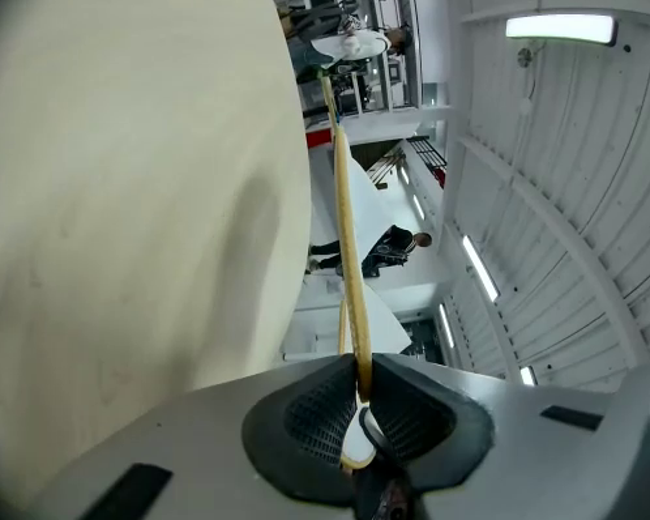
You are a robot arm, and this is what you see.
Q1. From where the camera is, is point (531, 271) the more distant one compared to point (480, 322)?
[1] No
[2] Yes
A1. 1

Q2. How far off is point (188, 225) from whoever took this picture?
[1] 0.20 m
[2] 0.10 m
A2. 1

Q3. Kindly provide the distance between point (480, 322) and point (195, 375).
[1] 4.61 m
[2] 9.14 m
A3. 1

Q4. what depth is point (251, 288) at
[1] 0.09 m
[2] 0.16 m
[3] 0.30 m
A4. 3

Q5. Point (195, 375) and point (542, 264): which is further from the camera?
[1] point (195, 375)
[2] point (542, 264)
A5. 2

